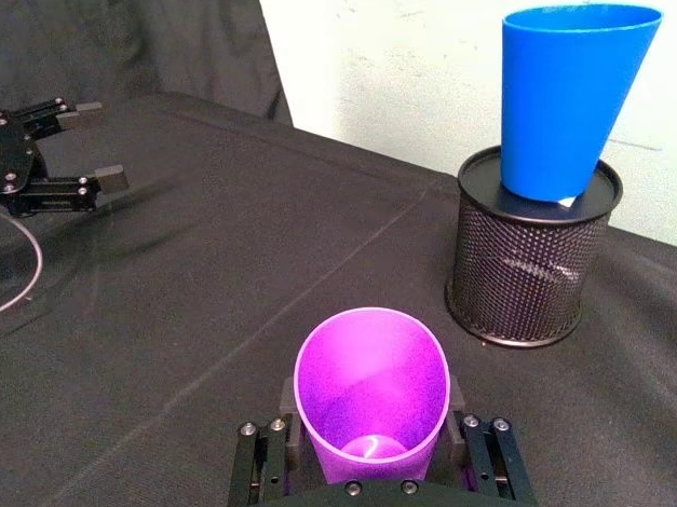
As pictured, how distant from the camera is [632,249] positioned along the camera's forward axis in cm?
32.0

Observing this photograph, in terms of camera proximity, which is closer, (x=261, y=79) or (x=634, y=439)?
(x=634, y=439)

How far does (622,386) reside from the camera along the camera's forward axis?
236 millimetres

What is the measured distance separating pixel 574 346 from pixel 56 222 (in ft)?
1.587

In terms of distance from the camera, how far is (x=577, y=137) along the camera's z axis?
0.193 m

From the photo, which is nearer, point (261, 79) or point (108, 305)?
point (108, 305)

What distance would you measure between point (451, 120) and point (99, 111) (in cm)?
55.2

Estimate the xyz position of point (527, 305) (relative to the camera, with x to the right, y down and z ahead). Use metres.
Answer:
(0.109, 0.030, 0.244)

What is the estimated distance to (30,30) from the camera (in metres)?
0.626

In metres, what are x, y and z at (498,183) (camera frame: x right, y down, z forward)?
(0.090, -0.039, 0.239)

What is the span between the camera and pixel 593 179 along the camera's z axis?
233 millimetres

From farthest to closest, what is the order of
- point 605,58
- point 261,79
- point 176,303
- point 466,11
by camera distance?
point 261,79
point 466,11
point 176,303
point 605,58

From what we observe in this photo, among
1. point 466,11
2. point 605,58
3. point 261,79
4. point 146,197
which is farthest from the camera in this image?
point 261,79

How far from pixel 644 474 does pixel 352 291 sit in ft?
0.643

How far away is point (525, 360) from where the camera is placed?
258mm

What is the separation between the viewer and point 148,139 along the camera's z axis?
59.5 cm

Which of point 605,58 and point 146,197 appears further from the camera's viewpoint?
point 146,197

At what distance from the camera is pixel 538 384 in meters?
0.244

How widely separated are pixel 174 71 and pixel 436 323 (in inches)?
28.30

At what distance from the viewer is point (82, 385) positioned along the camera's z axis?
10.87 inches

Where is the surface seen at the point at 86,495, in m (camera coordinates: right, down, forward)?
(-0.132, 0.128, 0.221)

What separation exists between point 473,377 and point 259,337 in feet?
0.467

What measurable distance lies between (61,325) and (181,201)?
0.576 feet
